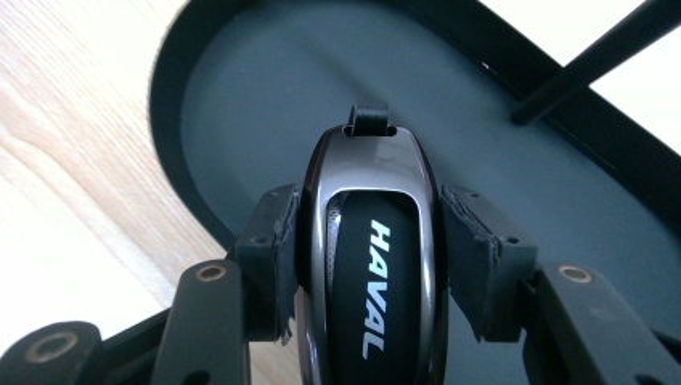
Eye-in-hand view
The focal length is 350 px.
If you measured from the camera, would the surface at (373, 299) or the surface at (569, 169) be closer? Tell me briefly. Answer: The surface at (373, 299).
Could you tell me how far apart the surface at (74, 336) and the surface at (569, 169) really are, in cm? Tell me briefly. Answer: Roughly 19.7 cm in a straight line.
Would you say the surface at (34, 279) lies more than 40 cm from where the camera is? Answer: no
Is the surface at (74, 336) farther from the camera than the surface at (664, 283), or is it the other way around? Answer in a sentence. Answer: It's the surface at (664, 283).
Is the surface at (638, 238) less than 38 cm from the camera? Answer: yes
